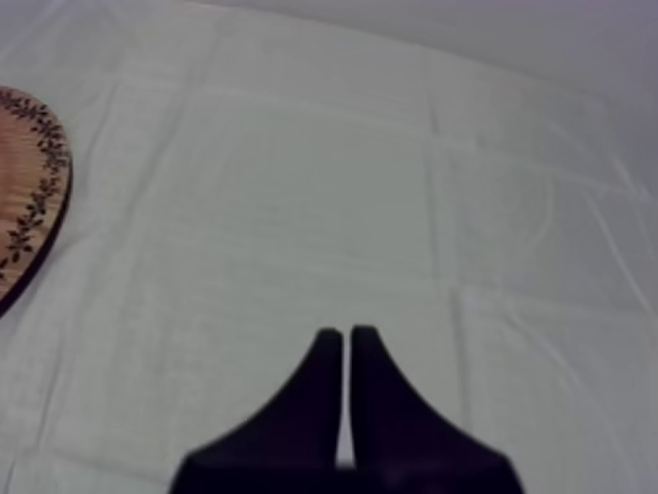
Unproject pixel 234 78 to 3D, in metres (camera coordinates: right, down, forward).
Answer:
(-0.095, -0.166, 0.480)

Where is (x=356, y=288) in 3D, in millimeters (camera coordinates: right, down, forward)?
(18, 27, 337)

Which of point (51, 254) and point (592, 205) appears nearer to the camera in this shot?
point (51, 254)

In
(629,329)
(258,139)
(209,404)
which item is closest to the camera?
(209,404)

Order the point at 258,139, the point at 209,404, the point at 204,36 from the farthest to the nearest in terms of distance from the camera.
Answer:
1. the point at 204,36
2. the point at 258,139
3. the point at 209,404

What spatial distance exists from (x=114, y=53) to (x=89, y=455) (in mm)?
414

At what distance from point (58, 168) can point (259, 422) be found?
0.355 m

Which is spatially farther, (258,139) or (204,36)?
(204,36)

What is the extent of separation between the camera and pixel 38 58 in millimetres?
462

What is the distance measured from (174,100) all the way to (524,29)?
0.430 metres

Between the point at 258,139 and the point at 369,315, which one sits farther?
the point at 258,139

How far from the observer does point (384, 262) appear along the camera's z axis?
0.358 meters

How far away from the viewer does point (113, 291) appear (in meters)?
0.303

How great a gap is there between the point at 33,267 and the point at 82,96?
205 mm

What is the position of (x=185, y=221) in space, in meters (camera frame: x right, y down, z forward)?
(-0.102, -0.018, 0.353)

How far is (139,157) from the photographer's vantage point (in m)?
0.389

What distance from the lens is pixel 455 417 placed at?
0.282 meters

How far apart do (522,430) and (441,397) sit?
0.055 m

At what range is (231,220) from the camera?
360mm

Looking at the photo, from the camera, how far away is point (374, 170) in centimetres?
42.3

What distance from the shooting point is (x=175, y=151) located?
39.8cm

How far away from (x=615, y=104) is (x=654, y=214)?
22.3 centimetres

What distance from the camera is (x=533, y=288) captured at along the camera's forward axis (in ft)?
1.195
